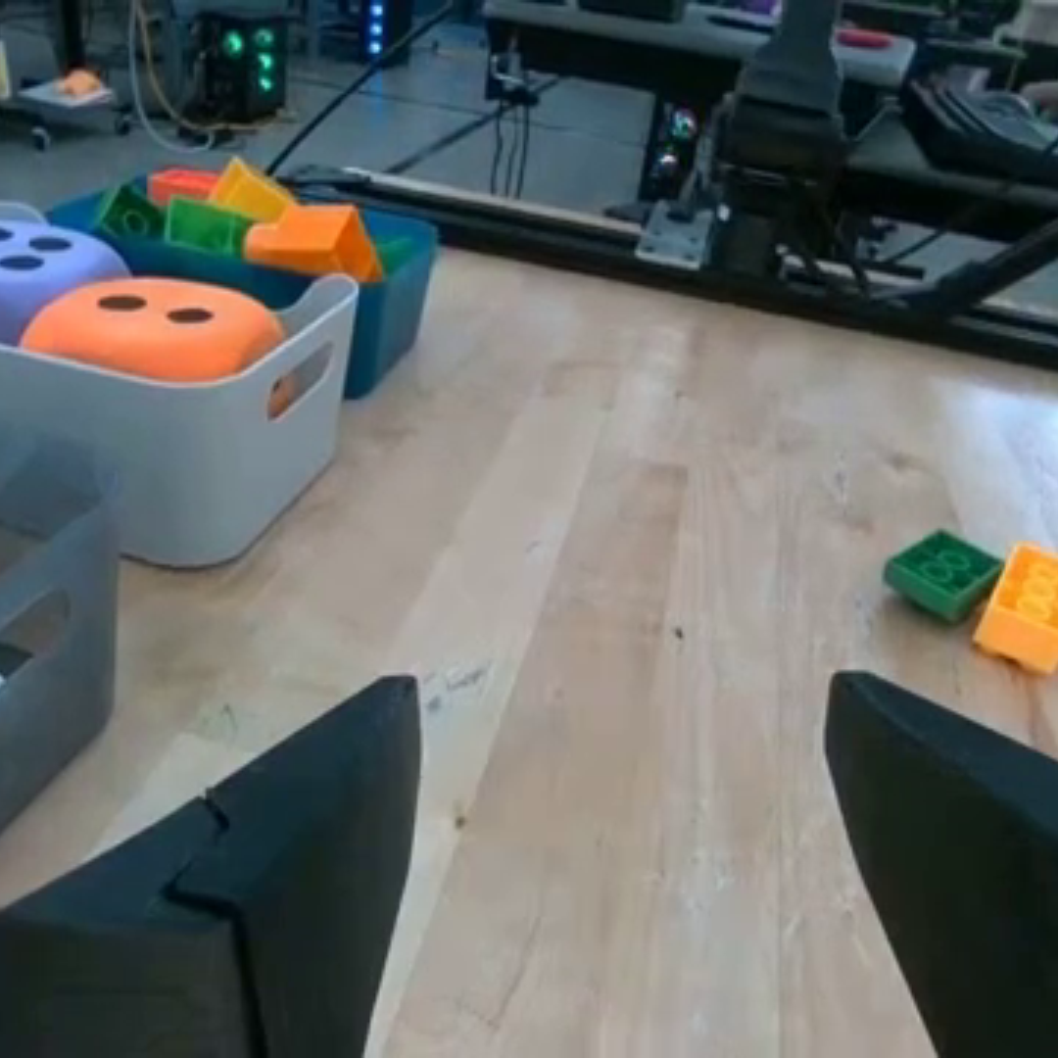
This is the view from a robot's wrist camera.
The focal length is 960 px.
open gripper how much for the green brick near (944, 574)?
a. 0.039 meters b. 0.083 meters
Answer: a. 0.039 meters
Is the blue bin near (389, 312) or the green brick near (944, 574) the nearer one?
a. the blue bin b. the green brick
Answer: b. the green brick
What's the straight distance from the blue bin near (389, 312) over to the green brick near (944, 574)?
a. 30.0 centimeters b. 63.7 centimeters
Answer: a. 30.0 centimeters
